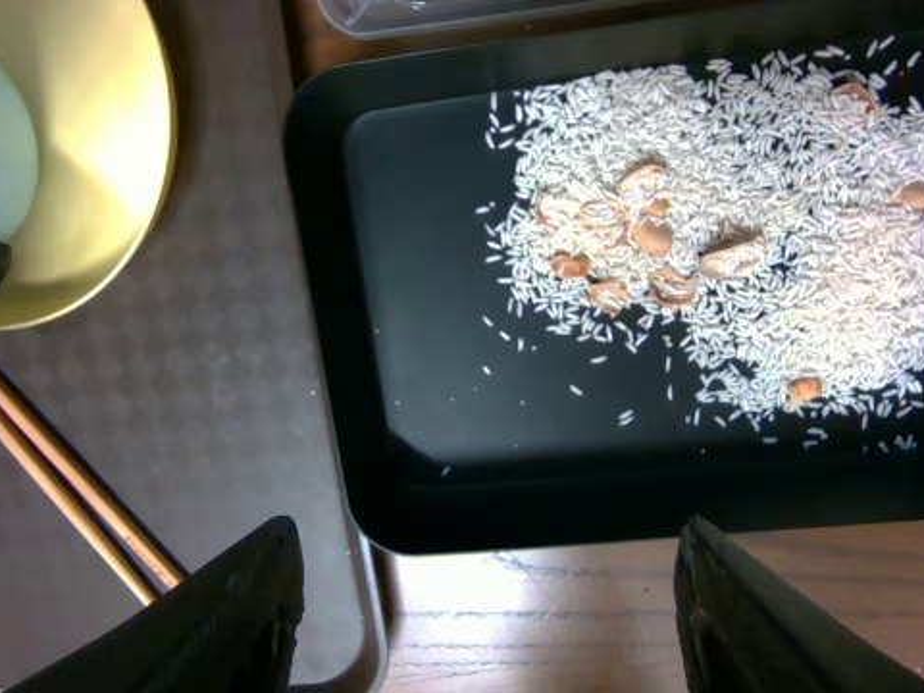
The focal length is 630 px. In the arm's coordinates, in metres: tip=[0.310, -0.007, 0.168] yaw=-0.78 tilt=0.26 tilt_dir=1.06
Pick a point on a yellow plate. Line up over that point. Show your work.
Yellow plate: at (77, 54)
Where the gripper would land: (512, 352)
Gap right in the image ≈ -0.180 m
Gap up in the image ≈ 0.122 m
Image right, in the arm's axes = (cos(yaw), sin(yaw)) = (cos(-0.78), sin(-0.78)) = (0.711, -0.703)
Image up, in the arm's axes = (-sin(yaw), cos(yaw)) = (0.703, 0.711)
Move = gap right × image right + gap up × image up = -0.180 × (0.711, -0.703) + 0.122 × (0.703, 0.711) = (-0.042, 0.213) m
Target = tip + move = (0.310, -0.007) + (-0.042, 0.213) = (0.268, 0.206) m
Distance to move = √((-0.042)² + 0.213²) = 0.217 m
Lined up already (within 0.02 m)? 0.217 ≥ 0.02, so no
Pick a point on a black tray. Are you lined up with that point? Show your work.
Black tray: at (480, 470)
Where the gripper would land: (512, 352)
Gap right in the image ≈ -0.013 m
Gap up in the image ≈ -0.055 m
Image right, in the arm's axes = (cos(yaw), sin(yaw)) = (cos(-0.78), sin(-0.78)) = (0.711, -0.703)
Image up, in the arm's axes = (-sin(yaw), cos(yaw)) = (0.703, 0.711)
Move = gap right × image right + gap up × image up = -0.013 × (0.711, -0.703) + (-0.055) × (0.703, 0.711) = (-0.048, -0.030) m
Target = tip + move = (0.310, -0.007) + (-0.048, -0.030) = (0.262, -0.037) m
Distance to move = √((-0.048)² + (-0.030)²) = 0.057 m
Lined up (within 0.02 m)? 0.057 ≥ 0.02, so no
